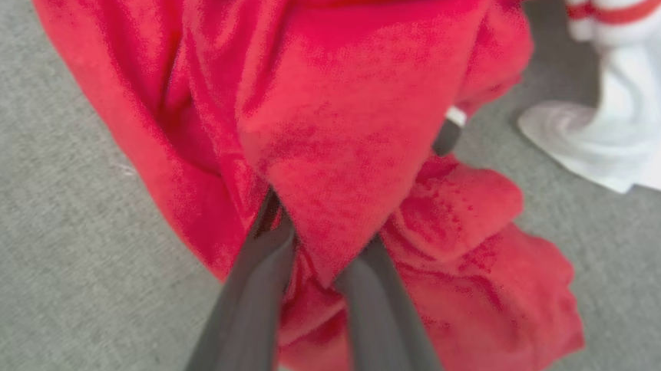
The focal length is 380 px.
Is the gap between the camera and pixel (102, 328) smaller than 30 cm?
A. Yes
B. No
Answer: A.
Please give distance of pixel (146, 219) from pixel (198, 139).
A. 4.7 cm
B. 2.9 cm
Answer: B.
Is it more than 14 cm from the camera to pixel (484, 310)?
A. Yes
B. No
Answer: B.
